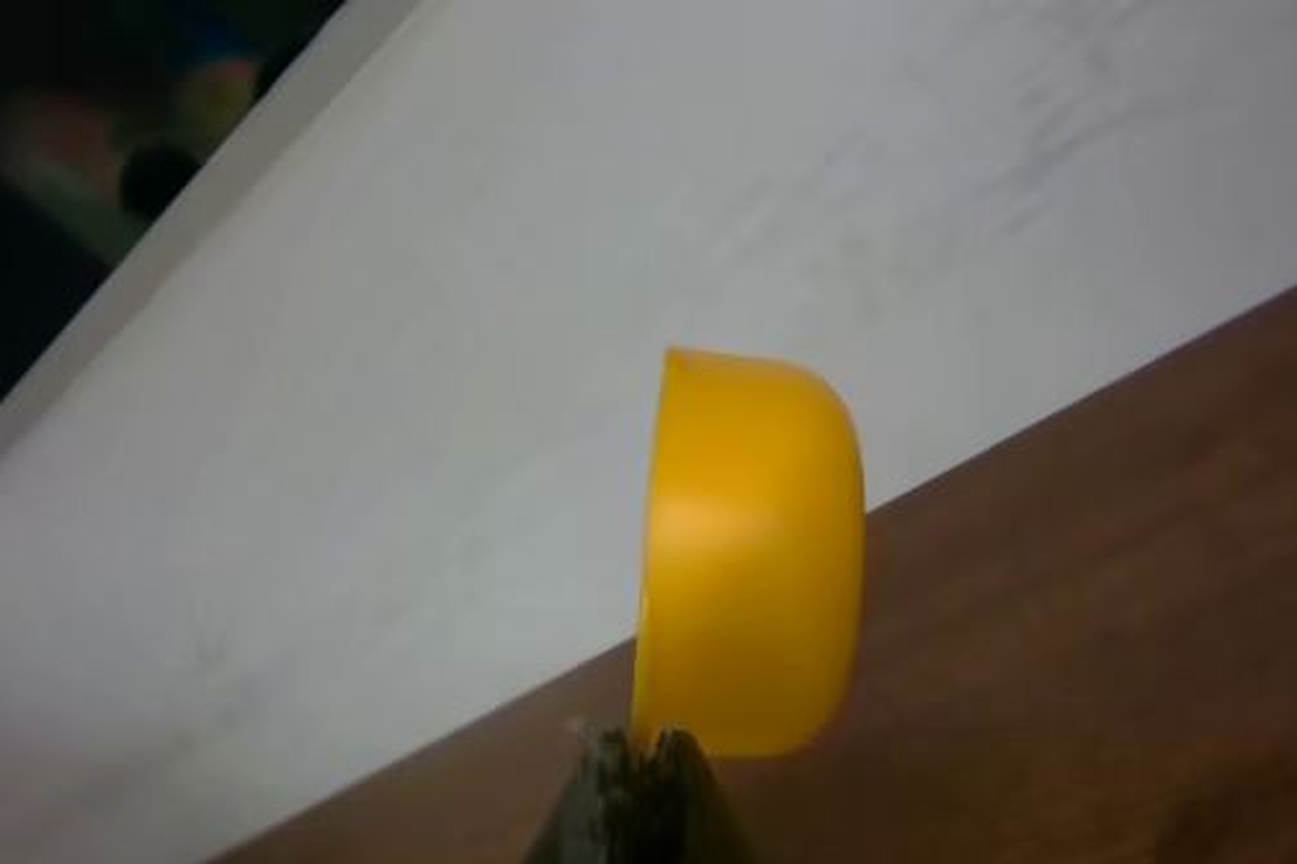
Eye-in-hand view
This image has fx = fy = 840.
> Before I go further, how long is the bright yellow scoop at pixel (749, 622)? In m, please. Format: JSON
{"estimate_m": 0.055}
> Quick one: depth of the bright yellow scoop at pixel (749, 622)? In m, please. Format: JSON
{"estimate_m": 0.107}
